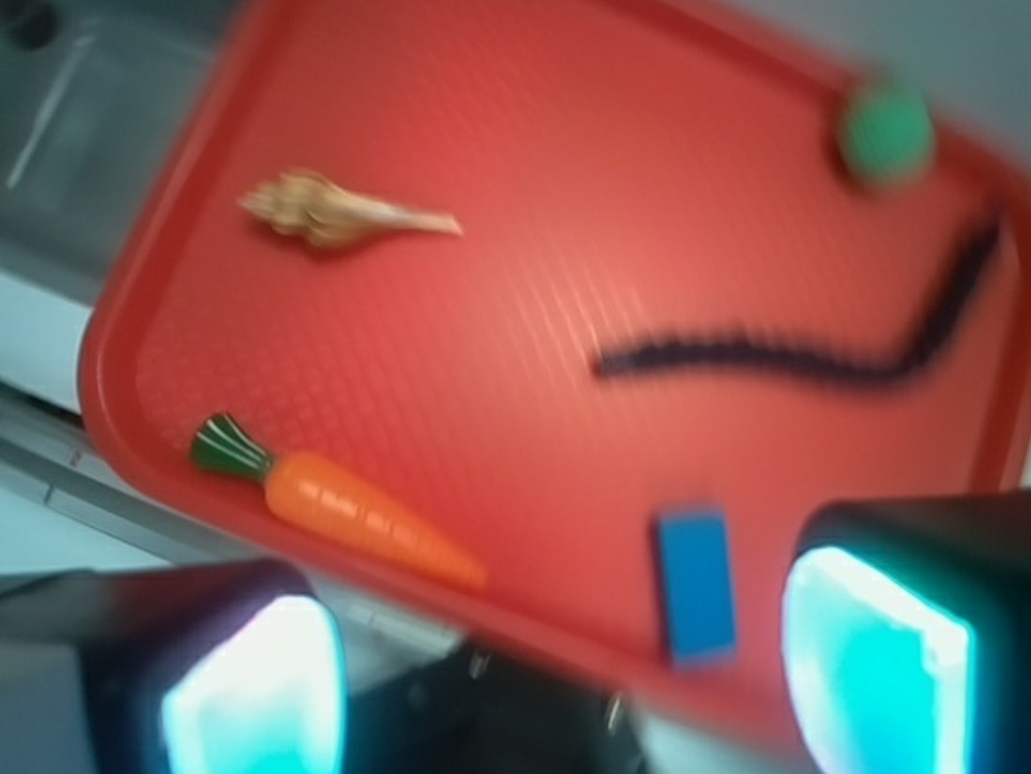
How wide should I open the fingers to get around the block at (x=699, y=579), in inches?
~1.2 in
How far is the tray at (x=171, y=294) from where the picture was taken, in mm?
~256 mm
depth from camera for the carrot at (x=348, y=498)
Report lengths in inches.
~9.5 in
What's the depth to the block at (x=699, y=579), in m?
~0.264 m
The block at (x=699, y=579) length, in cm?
~6.7 cm
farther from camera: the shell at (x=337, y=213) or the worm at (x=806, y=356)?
The worm
